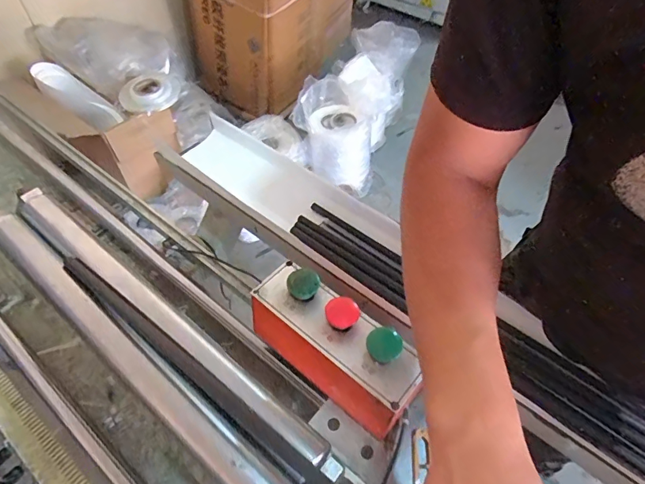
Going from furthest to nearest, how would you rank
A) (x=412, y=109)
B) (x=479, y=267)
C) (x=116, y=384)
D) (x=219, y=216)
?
(x=412, y=109)
(x=219, y=216)
(x=116, y=384)
(x=479, y=267)

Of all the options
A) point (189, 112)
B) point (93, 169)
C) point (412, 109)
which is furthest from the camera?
point (412, 109)

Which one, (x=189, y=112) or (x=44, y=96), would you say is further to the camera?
(x=189, y=112)

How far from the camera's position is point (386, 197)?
176.5 cm

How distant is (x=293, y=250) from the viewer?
2.228 ft

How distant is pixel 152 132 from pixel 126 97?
0.143 m

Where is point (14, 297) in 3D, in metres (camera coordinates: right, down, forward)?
(-0.512, 0.092, 0.728)

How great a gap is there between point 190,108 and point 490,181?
165.6 centimetres

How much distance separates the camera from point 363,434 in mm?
528

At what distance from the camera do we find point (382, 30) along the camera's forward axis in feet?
5.852

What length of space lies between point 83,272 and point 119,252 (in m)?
0.306

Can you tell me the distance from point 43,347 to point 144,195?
1.108m

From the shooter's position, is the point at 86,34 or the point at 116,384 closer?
the point at 116,384

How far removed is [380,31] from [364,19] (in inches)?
37.67

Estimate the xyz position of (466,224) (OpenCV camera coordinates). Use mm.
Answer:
(119, -15, 364)

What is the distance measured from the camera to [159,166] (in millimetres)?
1676

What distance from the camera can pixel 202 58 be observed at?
180.1cm

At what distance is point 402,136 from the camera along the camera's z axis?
199.1 cm

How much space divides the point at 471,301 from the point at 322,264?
319mm

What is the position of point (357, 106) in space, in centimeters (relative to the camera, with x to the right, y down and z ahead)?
(13.7, -52.5, 169.5)

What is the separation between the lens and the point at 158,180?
67.98 inches

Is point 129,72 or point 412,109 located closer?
point 129,72

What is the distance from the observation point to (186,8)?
1.749 m
